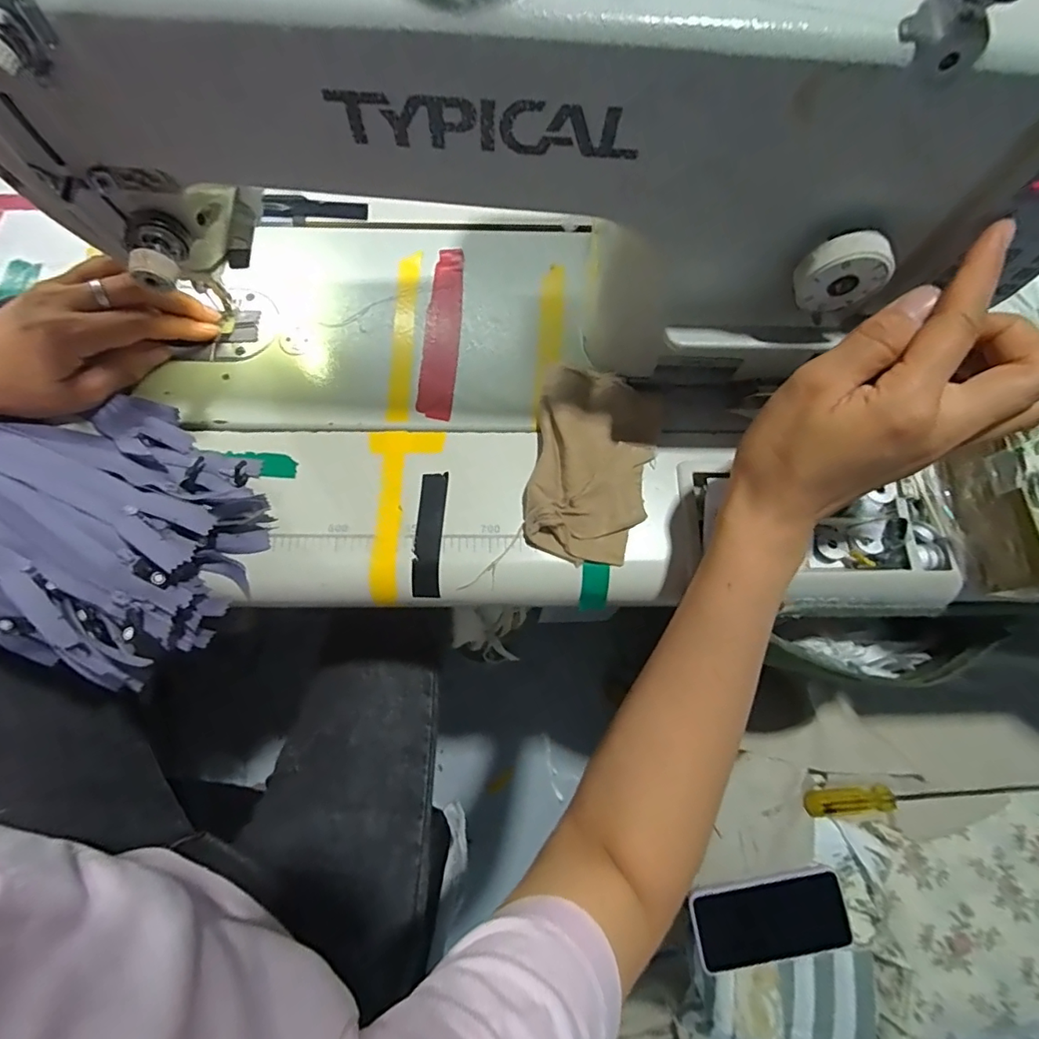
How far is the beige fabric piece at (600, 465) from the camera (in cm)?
34.4
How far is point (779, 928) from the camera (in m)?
0.526
